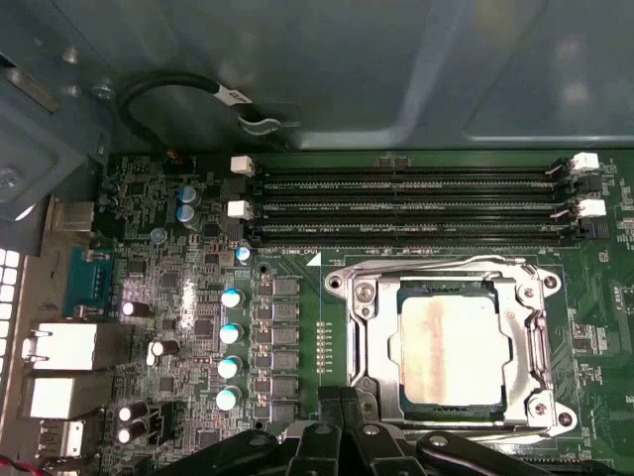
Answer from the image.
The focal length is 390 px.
- depth of the cpu at (451, 352): 15.9 cm
- point-to-point distance the spot at pixel (631, 148)–the cpu at (451, 352): 13.1 cm
- the spot at pixel (245, 178) depth: 16.9 cm
- distance camera to the spot at pixel (422, 87): 14.4 cm
- the spot at pixel (87, 422) z distance from camera: 15.5 cm
- farther from lens, the spot at pixel (586, 205) or the spot at pixel (156, 174): the spot at pixel (156, 174)
